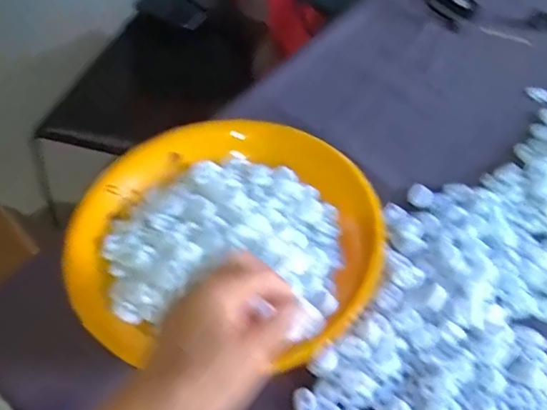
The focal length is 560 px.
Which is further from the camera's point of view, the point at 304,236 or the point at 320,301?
the point at 304,236

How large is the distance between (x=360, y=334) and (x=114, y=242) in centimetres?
20.8

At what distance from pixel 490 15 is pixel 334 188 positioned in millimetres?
350

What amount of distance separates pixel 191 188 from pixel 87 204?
0.291 ft

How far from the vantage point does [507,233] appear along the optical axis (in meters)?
0.466

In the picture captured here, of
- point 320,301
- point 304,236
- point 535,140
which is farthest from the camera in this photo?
point 535,140

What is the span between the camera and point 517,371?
399mm

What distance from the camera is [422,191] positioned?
502 mm

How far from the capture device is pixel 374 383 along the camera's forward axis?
39.1 centimetres

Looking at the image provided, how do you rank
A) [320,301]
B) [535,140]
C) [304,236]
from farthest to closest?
[535,140] → [304,236] → [320,301]

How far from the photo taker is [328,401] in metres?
0.391

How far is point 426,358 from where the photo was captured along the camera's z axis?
399 mm

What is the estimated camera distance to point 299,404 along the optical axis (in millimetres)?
389

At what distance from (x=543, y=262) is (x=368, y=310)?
0.147 metres

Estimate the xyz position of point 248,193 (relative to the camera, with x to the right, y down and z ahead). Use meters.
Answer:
(-0.021, -0.010, 0.483)

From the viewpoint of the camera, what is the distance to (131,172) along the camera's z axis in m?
0.503

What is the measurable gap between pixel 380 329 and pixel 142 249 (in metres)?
0.191

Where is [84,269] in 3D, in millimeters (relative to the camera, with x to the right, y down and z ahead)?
(-147, 50, 440)

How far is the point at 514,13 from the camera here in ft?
2.204

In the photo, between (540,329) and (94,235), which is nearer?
(540,329)

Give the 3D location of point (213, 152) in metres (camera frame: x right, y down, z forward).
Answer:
(-0.055, -0.048, 0.521)

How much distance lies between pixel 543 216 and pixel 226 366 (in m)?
0.325
